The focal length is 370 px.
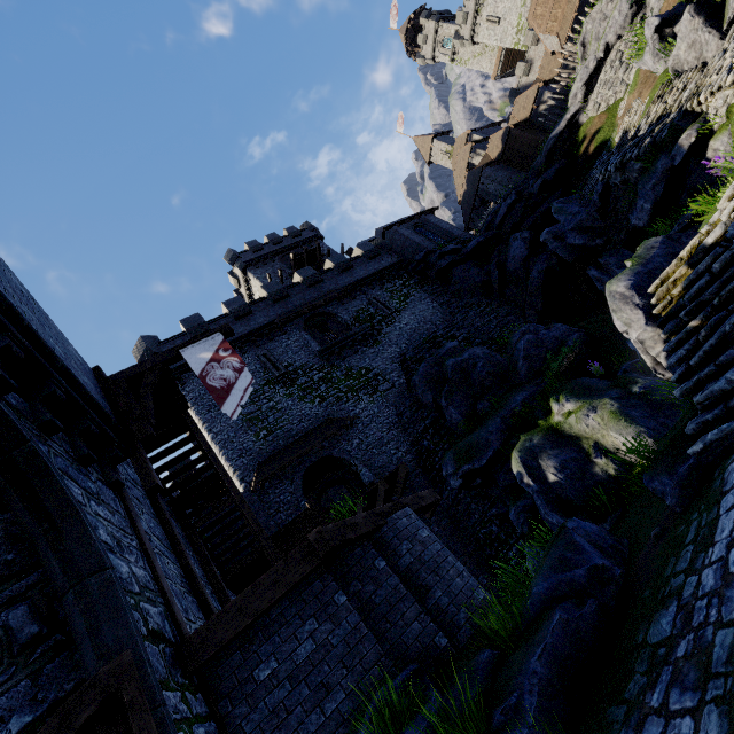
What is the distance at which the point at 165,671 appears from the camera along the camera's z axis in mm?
4555

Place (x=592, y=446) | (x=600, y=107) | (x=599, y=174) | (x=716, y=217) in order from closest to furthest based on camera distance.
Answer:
(x=716, y=217) < (x=592, y=446) < (x=599, y=174) < (x=600, y=107)

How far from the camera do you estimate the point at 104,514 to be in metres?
5.77

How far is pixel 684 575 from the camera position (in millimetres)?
3926

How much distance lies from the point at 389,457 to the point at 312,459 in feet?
13.0

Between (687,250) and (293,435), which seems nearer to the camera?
(687,250)

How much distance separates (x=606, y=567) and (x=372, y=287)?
25.0 meters

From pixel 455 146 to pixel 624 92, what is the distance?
28326 mm

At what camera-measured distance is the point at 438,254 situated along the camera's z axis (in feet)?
94.9

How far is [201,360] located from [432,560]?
23.1ft

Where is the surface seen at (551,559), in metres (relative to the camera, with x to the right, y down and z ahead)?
(2.94, 3.07, 5.87)

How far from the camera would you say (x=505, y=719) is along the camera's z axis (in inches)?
155

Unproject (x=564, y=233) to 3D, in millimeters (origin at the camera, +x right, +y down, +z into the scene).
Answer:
(11506, -7770, 21344)

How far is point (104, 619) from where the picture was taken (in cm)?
370

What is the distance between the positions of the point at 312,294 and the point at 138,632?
2480 centimetres

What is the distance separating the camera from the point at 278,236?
41938 millimetres

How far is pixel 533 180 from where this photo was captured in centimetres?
2798

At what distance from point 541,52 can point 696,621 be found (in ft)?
203

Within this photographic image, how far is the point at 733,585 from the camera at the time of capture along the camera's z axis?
3131mm

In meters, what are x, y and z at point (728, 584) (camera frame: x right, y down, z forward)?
(3.14, 1.89, 3.19)

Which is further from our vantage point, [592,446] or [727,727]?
[592,446]

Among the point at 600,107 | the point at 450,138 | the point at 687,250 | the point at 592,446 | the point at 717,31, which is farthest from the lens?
the point at 450,138

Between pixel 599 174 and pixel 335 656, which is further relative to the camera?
pixel 599 174
